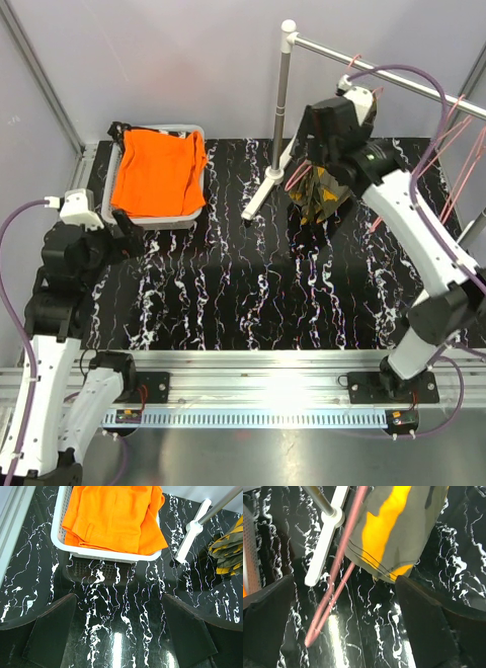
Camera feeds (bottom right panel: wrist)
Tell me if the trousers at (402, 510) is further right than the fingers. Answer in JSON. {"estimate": true}
